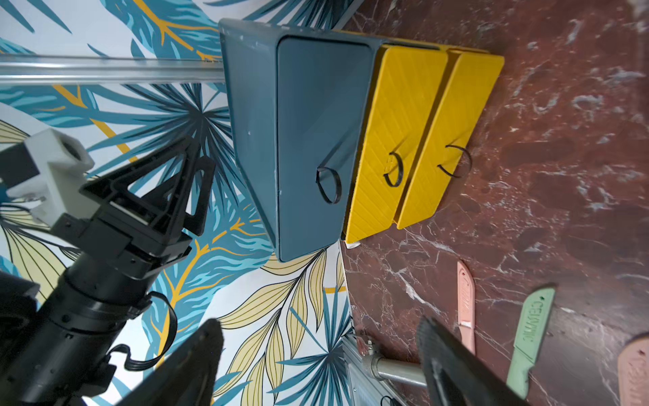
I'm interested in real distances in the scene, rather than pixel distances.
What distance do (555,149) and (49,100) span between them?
2.464 ft

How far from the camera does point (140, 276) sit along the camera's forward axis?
0.540 ft

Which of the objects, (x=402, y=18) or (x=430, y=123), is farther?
(x=402, y=18)

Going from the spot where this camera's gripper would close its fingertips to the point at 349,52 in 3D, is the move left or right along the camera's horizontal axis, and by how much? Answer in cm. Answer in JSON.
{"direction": "right", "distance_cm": 2.0}

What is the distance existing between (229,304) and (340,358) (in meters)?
0.383

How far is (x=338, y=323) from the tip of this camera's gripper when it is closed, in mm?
668

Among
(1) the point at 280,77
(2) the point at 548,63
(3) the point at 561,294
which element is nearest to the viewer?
(1) the point at 280,77

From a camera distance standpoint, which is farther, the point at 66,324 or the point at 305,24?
the point at 305,24

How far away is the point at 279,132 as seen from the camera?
16.3cm

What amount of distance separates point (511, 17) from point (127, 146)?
2.064 ft

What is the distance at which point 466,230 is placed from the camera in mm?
286

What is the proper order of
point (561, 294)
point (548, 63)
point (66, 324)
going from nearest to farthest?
1. point (66, 324)
2. point (548, 63)
3. point (561, 294)

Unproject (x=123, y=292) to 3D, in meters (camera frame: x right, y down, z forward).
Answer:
(-0.154, 0.068, 0.179)

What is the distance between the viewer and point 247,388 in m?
0.576

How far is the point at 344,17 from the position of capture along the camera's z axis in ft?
1.361

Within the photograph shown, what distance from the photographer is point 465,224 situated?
28.5cm

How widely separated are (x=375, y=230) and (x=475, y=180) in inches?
4.99

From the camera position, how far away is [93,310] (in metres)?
0.170

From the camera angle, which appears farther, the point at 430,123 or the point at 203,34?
the point at 203,34

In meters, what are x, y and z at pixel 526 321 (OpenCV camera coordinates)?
(0.221, 0.121, 0.242)

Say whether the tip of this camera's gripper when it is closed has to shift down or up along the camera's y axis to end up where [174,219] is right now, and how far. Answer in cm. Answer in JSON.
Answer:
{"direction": "up", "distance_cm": 3.7}

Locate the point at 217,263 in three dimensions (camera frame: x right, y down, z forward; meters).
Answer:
(-0.241, 0.141, 0.541)

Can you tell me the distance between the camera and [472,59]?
195 millimetres

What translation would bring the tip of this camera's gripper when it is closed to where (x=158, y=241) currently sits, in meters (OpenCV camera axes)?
(-0.118, -0.022, 0.071)

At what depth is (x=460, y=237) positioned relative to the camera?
0.295 meters

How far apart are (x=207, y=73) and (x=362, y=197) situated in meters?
0.483

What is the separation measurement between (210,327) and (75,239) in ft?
0.459
